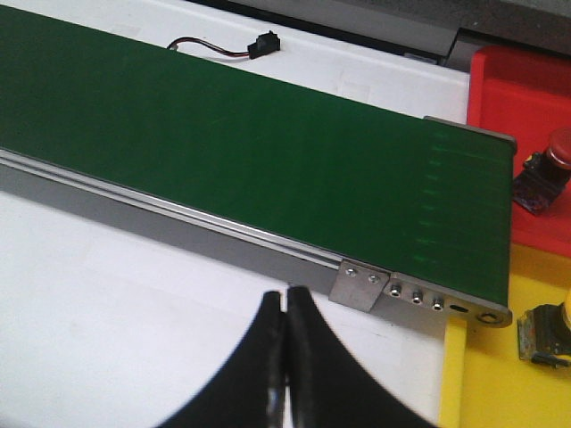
Measured sideways from the fingers, the position of the yellow tray at pixel <492, 390> is 14.7 cm right.
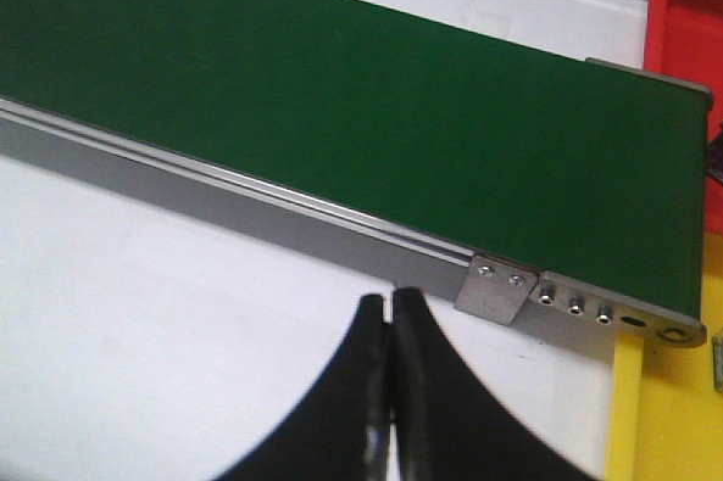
Measured sideways from the fingers, the position of the yellow plastic tray at pixel <676, 429> is 14.9 cm right.
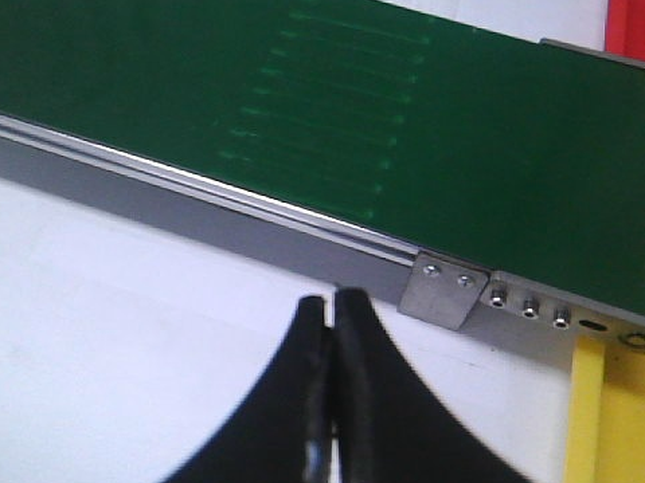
Measured sideways from the fingers, the position of the yellow tray at pixel <641, 444> is 14.7 cm right.
